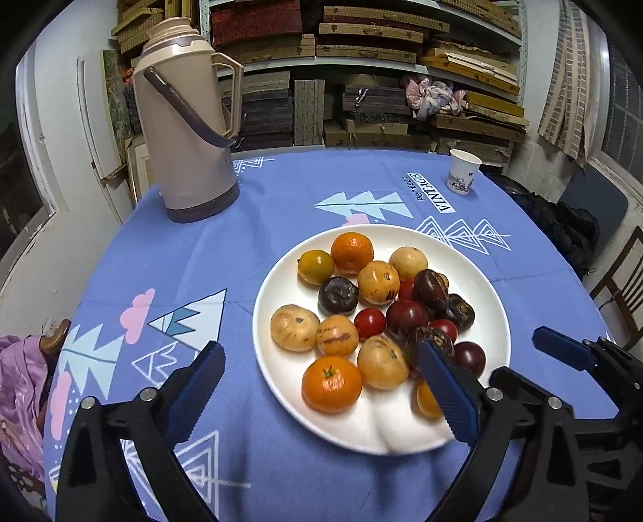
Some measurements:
**Question:** Pixel column 246, row 422 vs pixel column 300, row 417: is the first one nearer the camera? True or false?
**Answer:** false

**Question:** distance from camera to pixel column 429, row 252? (Unit: inches)
**Answer:** 11.4

**Question:** Tell me: pixel column 383, row 268 or pixel column 282, row 242, which is nearer the camera?
**Answer:** pixel column 383, row 268

**Question:** Quick one: depth of pixel column 382, row 457? (Unit: inches)
**Answer:** 6.2

**Question:** Not the pixel distance, the real one: how far is pixel column 282, row 242 from pixel column 383, row 268? (Unit: inches)
**Answer:** 6.3

